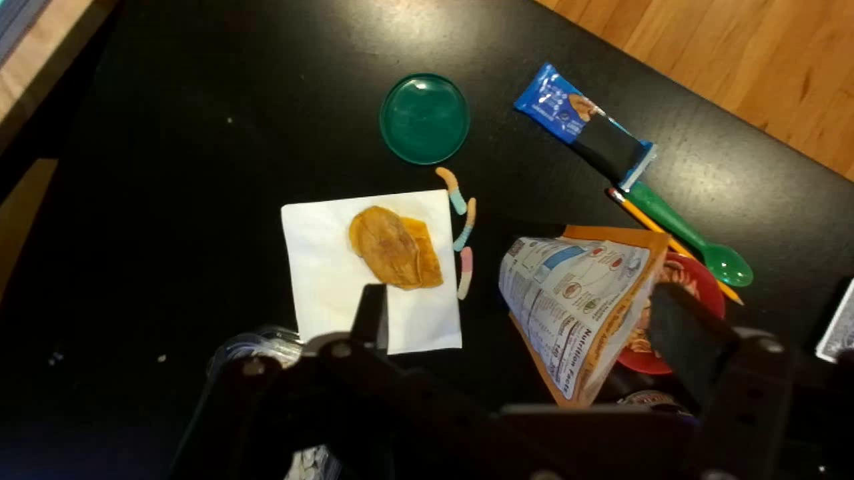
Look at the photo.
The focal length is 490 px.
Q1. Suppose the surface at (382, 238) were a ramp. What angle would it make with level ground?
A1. 8°

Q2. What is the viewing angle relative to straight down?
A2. 8°

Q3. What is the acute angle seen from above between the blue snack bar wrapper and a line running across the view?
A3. 36°

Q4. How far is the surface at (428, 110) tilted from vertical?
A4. 90°

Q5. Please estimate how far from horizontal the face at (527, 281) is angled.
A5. 76°

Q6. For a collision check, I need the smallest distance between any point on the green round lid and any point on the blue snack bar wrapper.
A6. 4.6cm

